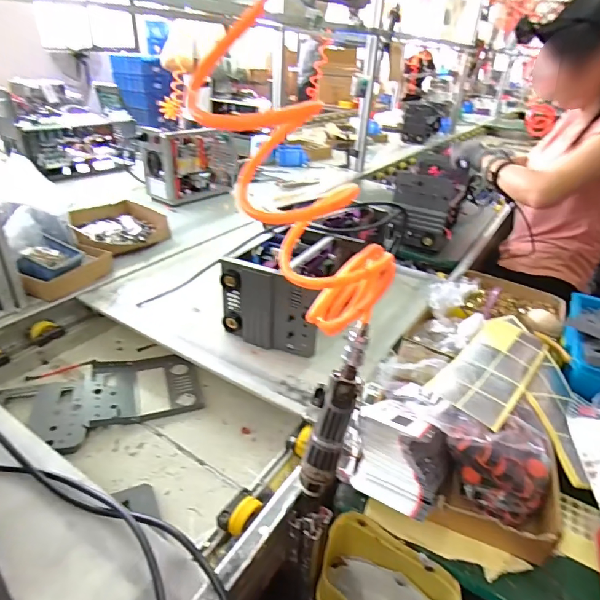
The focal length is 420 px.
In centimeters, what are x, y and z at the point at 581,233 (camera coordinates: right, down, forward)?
(72.7, -17.0, 109.0)

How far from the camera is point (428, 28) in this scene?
2.261 m

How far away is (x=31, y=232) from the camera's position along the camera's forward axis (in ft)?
2.759

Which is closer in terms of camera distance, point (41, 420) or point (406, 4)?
point (41, 420)

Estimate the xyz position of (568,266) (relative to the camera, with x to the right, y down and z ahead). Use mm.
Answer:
(720, -90, 1132)

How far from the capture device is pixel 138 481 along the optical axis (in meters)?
0.591

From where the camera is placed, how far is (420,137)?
246.7 cm

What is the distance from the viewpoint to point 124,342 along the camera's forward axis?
33.64 inches

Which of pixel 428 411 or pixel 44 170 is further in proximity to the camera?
pixel 44 170

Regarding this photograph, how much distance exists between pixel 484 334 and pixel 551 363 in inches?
4.13

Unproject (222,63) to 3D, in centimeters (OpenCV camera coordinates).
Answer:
(-44.6, -135.5, 242.2)

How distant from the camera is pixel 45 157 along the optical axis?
4.830 ft

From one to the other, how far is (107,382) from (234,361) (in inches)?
9.12

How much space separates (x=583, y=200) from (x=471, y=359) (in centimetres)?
73.2

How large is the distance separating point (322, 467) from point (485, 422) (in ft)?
0.618

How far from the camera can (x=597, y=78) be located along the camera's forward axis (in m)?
0.983

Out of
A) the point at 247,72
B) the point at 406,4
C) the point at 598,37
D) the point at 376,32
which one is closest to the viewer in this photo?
the point at 598,37

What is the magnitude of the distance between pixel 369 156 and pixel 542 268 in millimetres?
1483

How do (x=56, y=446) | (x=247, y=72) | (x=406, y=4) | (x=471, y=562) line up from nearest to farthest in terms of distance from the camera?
1. (x=471, y=562)
2. (x=56, y=446)
3. (x=406, y=4)
4. (x=247, y=72)

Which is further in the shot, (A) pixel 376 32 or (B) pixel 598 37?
(A) pixel 376 32

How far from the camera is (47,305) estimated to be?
827mm

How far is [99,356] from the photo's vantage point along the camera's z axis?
2.676ft

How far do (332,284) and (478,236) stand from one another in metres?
1.048
